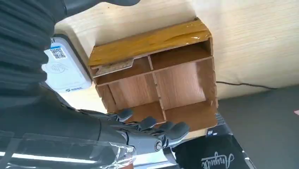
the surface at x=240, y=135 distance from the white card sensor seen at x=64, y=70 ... 0.420 meters
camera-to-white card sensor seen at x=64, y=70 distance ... 0.298 meters
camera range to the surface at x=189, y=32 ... 0.248 meters
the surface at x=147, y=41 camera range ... 0.262 meters
